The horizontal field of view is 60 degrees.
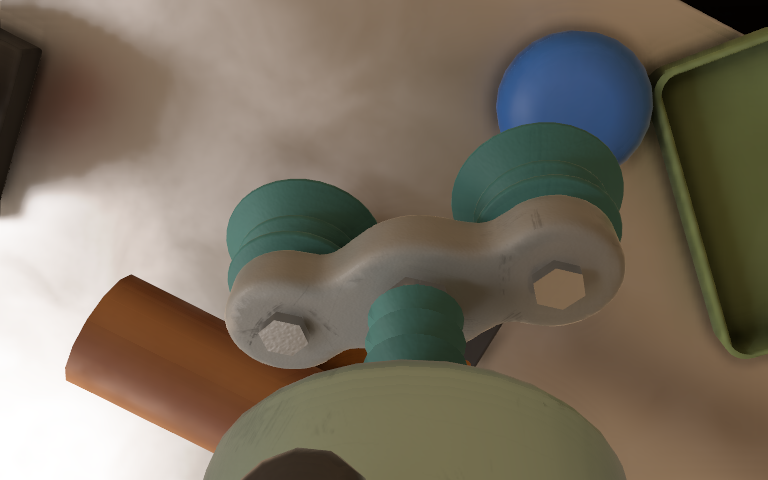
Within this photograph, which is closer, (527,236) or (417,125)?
(527,236)

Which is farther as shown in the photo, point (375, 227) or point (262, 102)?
point (262, 102)

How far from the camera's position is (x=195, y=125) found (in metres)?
0.33

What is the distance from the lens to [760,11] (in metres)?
0.63

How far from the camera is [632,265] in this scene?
1.054 feet

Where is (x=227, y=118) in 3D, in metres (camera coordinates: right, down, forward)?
(-0.077, -0.059, 0.324)

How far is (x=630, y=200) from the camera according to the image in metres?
0.31

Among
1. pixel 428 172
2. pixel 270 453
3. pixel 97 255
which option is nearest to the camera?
pixel 270 453

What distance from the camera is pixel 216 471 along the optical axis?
7.0 centimetres

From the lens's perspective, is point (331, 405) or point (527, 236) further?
point (527, 236)

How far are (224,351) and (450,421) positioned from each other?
18.1 cm

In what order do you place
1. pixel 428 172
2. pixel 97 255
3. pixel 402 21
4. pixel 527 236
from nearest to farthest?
pixel 527 236 → pixel 402 21 → pixel 428 172 → pixel 97 255

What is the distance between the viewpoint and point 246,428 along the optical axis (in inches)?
2.77

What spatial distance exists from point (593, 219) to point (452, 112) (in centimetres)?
21.2

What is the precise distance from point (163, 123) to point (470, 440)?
0.992 ft

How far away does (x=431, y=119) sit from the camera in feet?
1.02

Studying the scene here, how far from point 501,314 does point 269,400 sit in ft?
0.18

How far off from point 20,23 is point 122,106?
2.42 inches

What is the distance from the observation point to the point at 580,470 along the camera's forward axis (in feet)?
0.21

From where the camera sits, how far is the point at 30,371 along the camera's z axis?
0.39 m

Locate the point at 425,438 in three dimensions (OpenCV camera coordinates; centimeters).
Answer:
(0.4, 1.8, 6.0)

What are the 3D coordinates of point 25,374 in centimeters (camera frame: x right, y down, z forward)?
(-21.0, 7.9, 38.7)

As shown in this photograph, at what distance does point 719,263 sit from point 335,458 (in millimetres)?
310
